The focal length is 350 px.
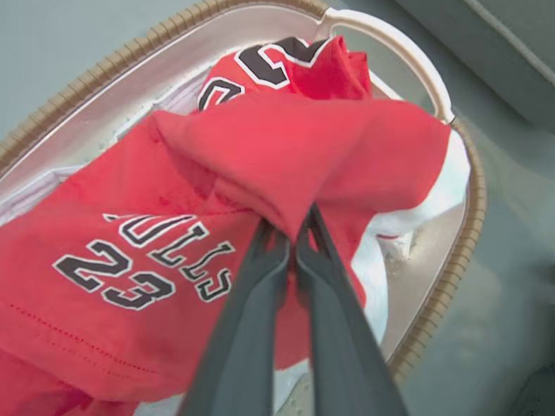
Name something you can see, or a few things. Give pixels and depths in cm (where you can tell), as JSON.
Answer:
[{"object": "clothing", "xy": [113, 228]}, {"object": "seat", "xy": [535, 31], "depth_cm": 29.3}, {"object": "basket", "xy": [143, 44], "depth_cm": 19.5}, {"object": "white sheet", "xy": [450, 172]}]

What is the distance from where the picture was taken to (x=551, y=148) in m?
0.443

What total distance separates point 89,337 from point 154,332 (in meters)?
0.025

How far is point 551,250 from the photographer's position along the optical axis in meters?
0.412

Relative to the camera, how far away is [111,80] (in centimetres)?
19.7

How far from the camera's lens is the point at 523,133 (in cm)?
43.7

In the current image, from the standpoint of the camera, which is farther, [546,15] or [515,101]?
[515,101]

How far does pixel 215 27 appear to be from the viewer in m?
0.226

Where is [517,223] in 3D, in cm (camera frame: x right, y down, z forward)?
(29.3, 1.9, 40.9)

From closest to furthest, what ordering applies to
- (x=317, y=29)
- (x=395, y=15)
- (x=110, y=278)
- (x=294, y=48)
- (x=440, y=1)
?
1. (x=110, y=278)
2. (x=294, y=48)
3. (x=317, y=29)
4. (x=440, y=1)
5. (x=395, y=15)

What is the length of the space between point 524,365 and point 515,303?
6.7 centimetres

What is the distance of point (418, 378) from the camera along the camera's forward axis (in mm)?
350

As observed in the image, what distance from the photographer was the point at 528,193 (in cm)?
42.1

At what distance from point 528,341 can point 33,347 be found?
463 millimetres

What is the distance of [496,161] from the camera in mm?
420

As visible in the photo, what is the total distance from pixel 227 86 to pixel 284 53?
0.045m

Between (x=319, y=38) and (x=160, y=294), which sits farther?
(x=319, y=38)

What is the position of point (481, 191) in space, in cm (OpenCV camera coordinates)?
(13.4, -1.1, 22.1)
